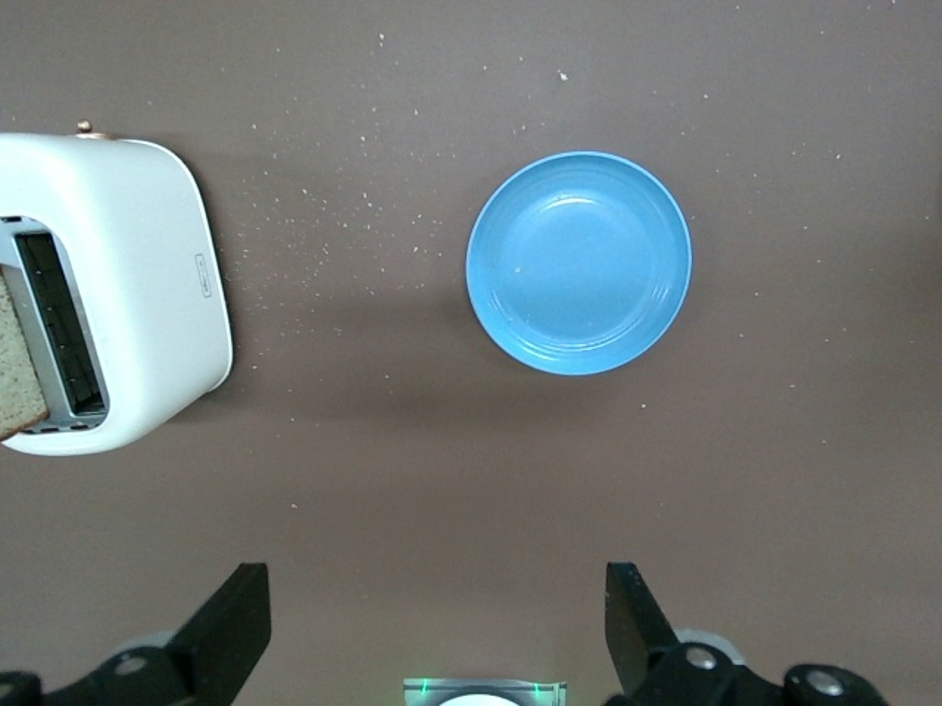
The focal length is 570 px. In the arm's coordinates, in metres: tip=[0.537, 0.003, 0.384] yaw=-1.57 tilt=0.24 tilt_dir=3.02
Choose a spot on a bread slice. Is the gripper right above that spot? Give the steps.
Bread slice: at (24, 408)
Spot straight below the gripper: (475, 295)
Error right in the picture ≈ -0.304 m
Error up in the picture ≈ -0.039 m
Picture right, in the arm's axes = (cos(yaw), sin(yaw)) = (cos(-1.57), sin(-1.57)) = (0.001, -1.000)
Picture up, in the arm's axes = (-sin(yaw), cos(yaw)) = (1.000, 0.001)
Move = error right × picture right + error up × picture up = -0.304 × (0.001, -1.000) + (-0.039) × (1.000, 0.001) = (-0.039, 0.304) m
New position = tip + move = (0.537, 0.003) + (-0.039, 0.304) = (0.498, 0.307) m
Distance to move = √((-0.039)² + 0.304²) = 0.306 m
Lined up (within 0.02 m)? 0.306 ≥ 0.02, so no
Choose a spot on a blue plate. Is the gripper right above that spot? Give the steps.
Blue plate: at (580, 256)
Spot straight below the gripper: (475, 295)
Error right in the picture ≈ 0.094 m
Error up in the picture ≈ 0.031 m
Picture right, in the arm's axes = (cos(yaw), sin(yaw)) = (cos(-1.57), sin(-1.57)) = (0.001, -1.000)
Picture up, in the arm's axes = (-sin(yaw), cos(yaw)) = (1.000, 0.001)
Move = error right × picture right + error up × picture up = 0.094 × (0.001, -1.000) + 0.031 × (1.000, 0.001) = (0.031, -0.094) m
New position = tip + move = (0.537, 0.003) + (0.031, -0.094) = (0.568, -0.091) m
Distance to move = √(0.031² + (-0.094)²) = 0.099 m
Lined up (within 0.02 m)? 0.099 ≥ 0.02, so no
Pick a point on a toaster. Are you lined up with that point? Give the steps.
Toaster: at (109, 265)
Spot straight below the gripper: (475, 295)
Error right in the picture ≈ -0.240 m
Error up in the picture ≈ 0.053 m
Picture right, in the arm's axes = (cos(yaw), sin(yaw)) = (cos(-1.57), sin(-1.57)) = (0.001, -1.000)
Picture up, in the arm's axes = (-sin(yaw), cos(yaw)) = (1.000, 0.001)
Move = error right × picture right + error up × picture up = -0.240 × (0.001, -1.000) + 0.053 × (1.000, 0.001) = (0.053, 0.240) m
New position = tip + move = (0.537, 0.003) + (0.053, 0.240) = (0.590, 0.243) m
Distance to move = √(0.053² + 0.240²) = 0.246 m
Lined up (within 0.02 m)? 0.246 ≥ 0.02, so no
